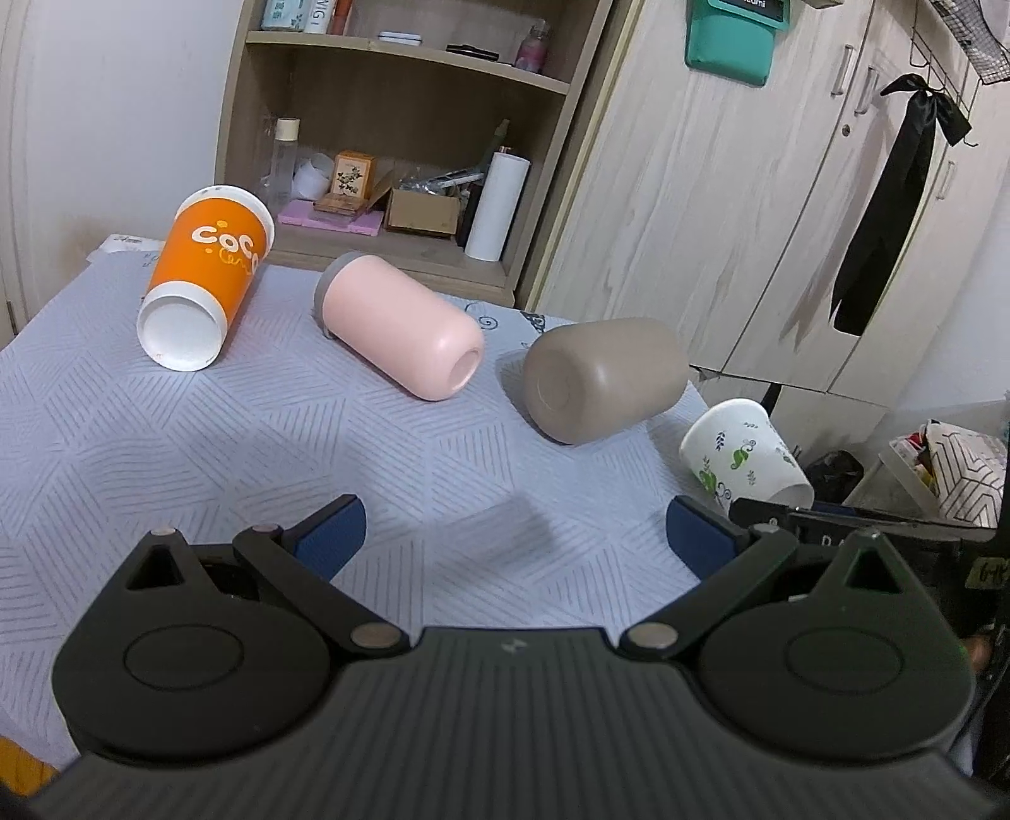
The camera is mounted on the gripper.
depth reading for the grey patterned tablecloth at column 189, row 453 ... 7.8 inches
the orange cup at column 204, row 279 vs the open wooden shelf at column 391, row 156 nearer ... The orange cup
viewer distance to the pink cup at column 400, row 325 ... 10.6 inches
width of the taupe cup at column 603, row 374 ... 2.8 inches
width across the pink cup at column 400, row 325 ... 2.3 inches
